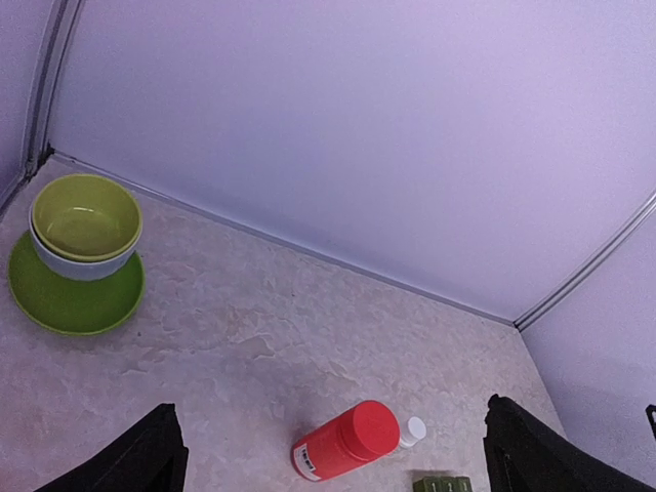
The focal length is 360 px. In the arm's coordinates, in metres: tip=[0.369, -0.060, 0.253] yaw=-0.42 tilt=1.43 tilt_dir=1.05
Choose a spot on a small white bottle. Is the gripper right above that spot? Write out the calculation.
Small white bottle: at (411, 432)
Spot straight below the gripper: below the picture
Error right in the picture ≈ 0.230 m
Error up in the picture ≈ 0.119 m
Picture right, in the arm's axes = (cos(yaw), sin(yaw)) = (cos(-0.42), sin(-0.42)) = (0.913, -0.408)
Picture up, in the arm's axes = (-sin(yaw), cos(yaw)) = (0.408, 0.913)
Move = error right · picture right + error up · picture up = 0.230 · (0.913, -0.408) + 0.119 · (0.408, 0.913) = (0.259, 0.015) m
New position = tip + move = (0.369, -0.060) + (0.259, 0.015) = (0.628, -0.045) m
Length of the move = √(0.259² + 0.015²) = 0.259 m
Lined up (within 0.02 m)? 0.259 ≥ 0.02, so no
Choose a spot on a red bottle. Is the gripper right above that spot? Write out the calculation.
Red bottle: at (346, 442)
Spot straight below the gripper: below the picture
Error right in the picture ≈ 0.119 m
Error up in the picture ≈ 0.075 m
Picture right, in the arm's axes = (cos(yaw), sin(yaw)) = (cos(-0.42), sin(-0.42)) = (0.913, -0.408)
Picture up, in the arm's axes = (-sin(yaw), cos(yaw)) = (0.408, 0.913)
Move = error right · picture right + error up · picture up = 0.119 · (0.913, -0.408) + 0.075 · (0.408, 0.913) = (0.139, 0.020) m
New position = tip + move = (0.369, -0.060) + (0.139, 0.020) = (0.508, -0.040) m
Length of the move = √(0.139² + 0.020²) = 0.140 m
Lined up (within 0.02 m)? 0.140 ≥ 0.02, so no
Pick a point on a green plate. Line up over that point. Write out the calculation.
Green plate: at (72, 301)
Spot straight below the gripper: below the picture
Error right in the picture ≈ -0.143 m
Error up in the picture ≈ 0.160 m
Picture right, in the arm's axes = (cos(yaw), sin(yaw)) = (cos(-0.42), sin(-0.42)) = (0.913, -0.408)
Picture up, in the arm's axes = (-sin(yaw), cos(yaw)) = (0.408, 0.913)
Move = error right · picture right + error up · picture up = -0.143 · (0.913, -0.408) + 0.160 · (0.408, 0.913) = (-0.065, 0.204) m
New position = tip + move = (0.369, -0.060) + (-0.065, 0.204) = (0.304, 0.144) m
Length of the move = √((-0.065)² + 0.204²) = 0.214 m
Lined up before moving (within 0.02 m)? 0.214 ≥ 0.02, so no
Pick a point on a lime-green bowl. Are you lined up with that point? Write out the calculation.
Lime-green bowl: at (86, 221)
Spot straight below the gripper: below the picture
Error right in the picture ≈ -0.172 m
Error up in the picture ≈ 0.235 m
Picture right, in the arm's axes = (cos(yaw), sin(yaw)) = (cos(-0.42), sin(-0.42)) = (0.913, -0.408)
Picture up, in the arm's axes = (-sin(yaw), cos(yaw)) = (0.408, 0.913)
Move = error right · picture right + error up · picture up = -0.172 · (0.913, -0.408) + 0.235 · (0.408, 0.913) = (-0.061, 0.285) m
New position = tip + move = (0.369, -0.060) + (-0.061, 0.285) = (0.308, 0.225) m
Length of the move = √((-0.061)² + 0.285²) = 0.291 m
Lined up (within 0.02 m)? 0.291 ≥ 0.02, so no
